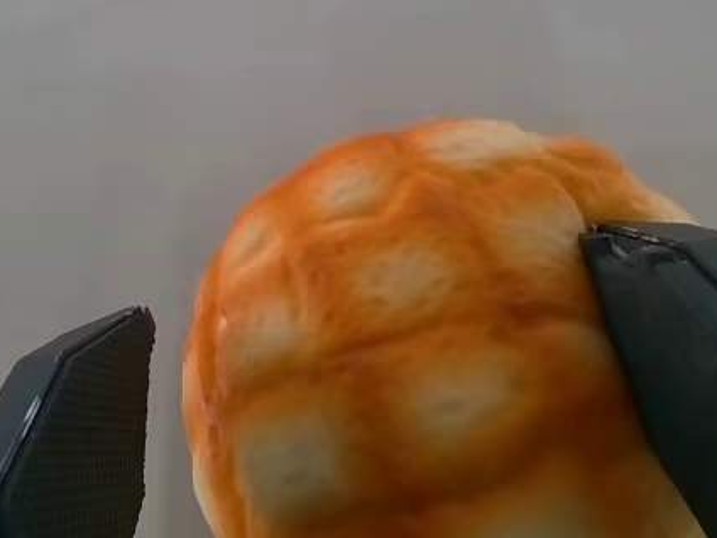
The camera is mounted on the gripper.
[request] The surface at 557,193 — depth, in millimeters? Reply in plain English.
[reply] Measured from the camera, the surface at 557,193 is 94 millimeters away.
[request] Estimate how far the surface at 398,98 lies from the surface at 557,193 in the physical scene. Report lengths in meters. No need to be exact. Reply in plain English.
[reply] Between the surface at 557,193 and the surface at 398,98, the distance is 0.07 meters.
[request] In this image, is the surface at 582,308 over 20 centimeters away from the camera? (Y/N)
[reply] N
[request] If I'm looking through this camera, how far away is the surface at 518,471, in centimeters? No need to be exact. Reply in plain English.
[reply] The camera sees the surface at 518,471 at a depth of 8 centimeters.
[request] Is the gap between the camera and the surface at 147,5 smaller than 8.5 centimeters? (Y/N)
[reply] N
